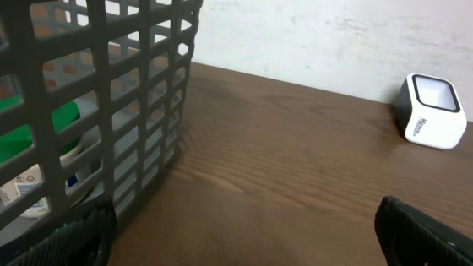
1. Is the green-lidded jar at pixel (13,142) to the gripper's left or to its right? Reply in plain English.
Relative to my fingers, the green-lidded jar at pixel (13,142) is on my left.
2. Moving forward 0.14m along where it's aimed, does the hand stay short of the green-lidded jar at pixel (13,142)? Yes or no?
No.
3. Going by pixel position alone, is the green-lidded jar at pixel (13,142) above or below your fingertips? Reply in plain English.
In the camera image, the green-lidded jar at pixel (13,142) is above the fingertips.
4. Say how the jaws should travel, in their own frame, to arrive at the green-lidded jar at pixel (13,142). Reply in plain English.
Using the gripper's own axes, the move from the fingertips to the green-lidded jar at pixel (13,142) is 0.162m left, 0.030m down and 0.092m forward.
